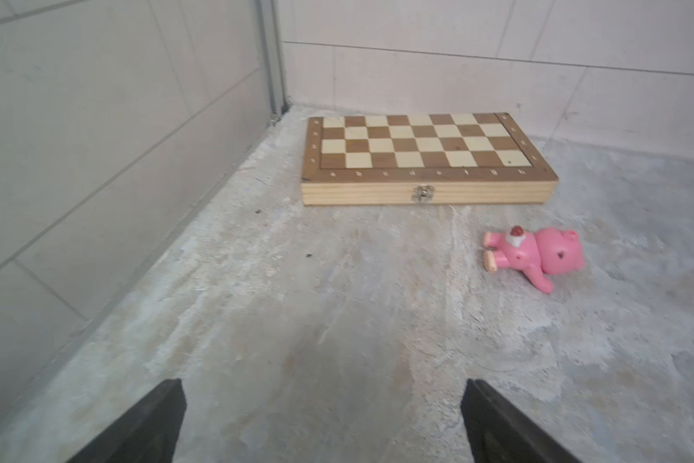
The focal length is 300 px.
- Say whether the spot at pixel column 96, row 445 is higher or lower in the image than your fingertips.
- Lower
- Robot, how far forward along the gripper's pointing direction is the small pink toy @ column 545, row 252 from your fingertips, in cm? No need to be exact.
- 13 cm
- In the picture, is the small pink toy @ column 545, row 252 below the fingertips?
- No
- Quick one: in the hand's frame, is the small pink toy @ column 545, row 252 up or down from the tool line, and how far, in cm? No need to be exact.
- 3 cm down
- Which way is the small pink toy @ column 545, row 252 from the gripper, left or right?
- Right
